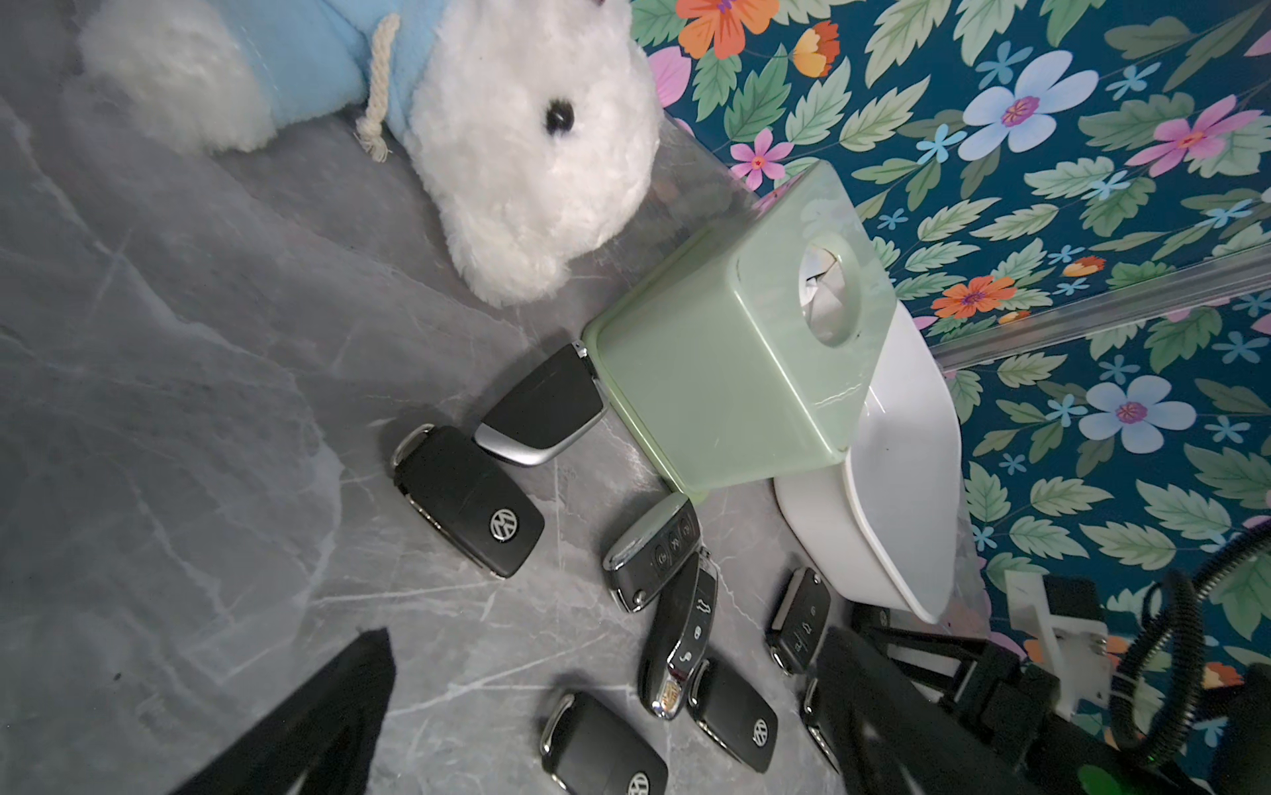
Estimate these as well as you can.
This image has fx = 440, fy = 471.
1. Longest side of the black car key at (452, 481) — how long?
6.8 centimeters
